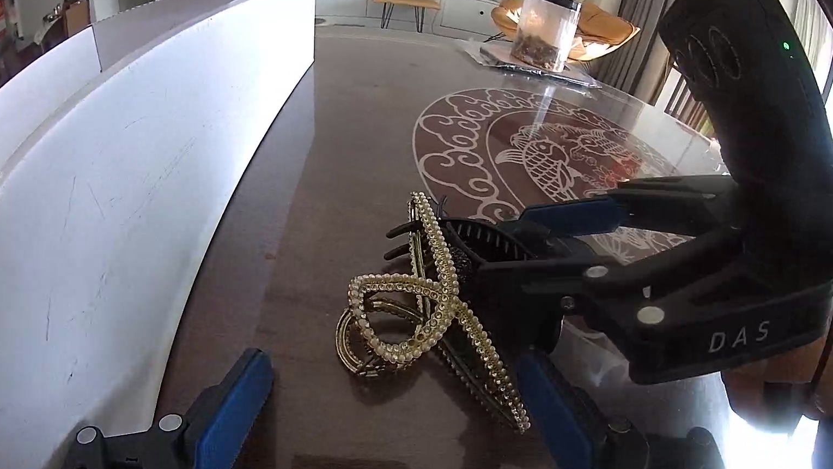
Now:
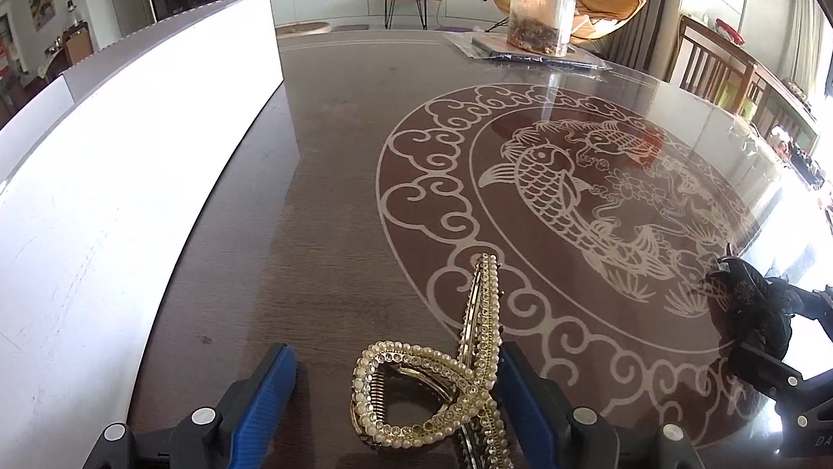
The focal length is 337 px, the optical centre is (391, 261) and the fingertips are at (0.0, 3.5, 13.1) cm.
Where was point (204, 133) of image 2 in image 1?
[261, 90]
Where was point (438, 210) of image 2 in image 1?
[466, 175]
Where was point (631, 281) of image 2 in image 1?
[615, 245]
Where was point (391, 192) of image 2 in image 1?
[426, 158]
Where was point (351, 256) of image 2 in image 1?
[399, 200]
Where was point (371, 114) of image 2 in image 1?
[400, 98]
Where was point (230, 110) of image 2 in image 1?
[279, 76]
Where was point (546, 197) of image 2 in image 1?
[548, 177]
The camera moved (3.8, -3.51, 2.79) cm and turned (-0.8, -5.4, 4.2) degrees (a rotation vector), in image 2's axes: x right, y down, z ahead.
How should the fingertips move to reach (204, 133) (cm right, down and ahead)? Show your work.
Same point in image 1: (261, 90)
Lens distortion: too large to triangulate
Depth by eye: about 16.9 cm
Right of the camera: about -11.3 cm
Down from the camera: about -7.7 cm
From the fingertips = (right, down, depth) - fingertips = (-11.3, -7.7, 16.9) - (0.0, 3.5, 13.1) = (-11.3, -11.2, 3.8) cm
Between the fingers? no
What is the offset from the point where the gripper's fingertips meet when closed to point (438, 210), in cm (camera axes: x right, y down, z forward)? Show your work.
Same point in image 1: (466, 175)
Lens distortion: small
Without the rotation = (466, 175) rotated by (0.8, 5.4, -4.2) degrees = (494, 161)
Disparity in x = 494 - 438 = 56 px
Pixels from centre = 494 - 391 = 103 px
Depth = (focal length * move right - pixels from centre * move ahead) / disparity = (337 * 3.8 - 103 * 2.79) / 56 = (1280.6 - 287.37) / 56 = 993.23 / 56 = 17.7 cm
Right of the camera = (x - centre x) * depth / focal length = (438 - 391) * 17.7 / 337 = 2.5 cm
Down from the camera = (y - centre y) * depth / focal length = (210 - 261) * 17.7 / 337 = -2.7 cm
From the fingertips = (right, down, depth) - fingertips = (2.5, -2.7, 17.7) - (0.0, 3.5, 13.1) = (2.5, -6.2, 4.6) cm
Between the fingers? no
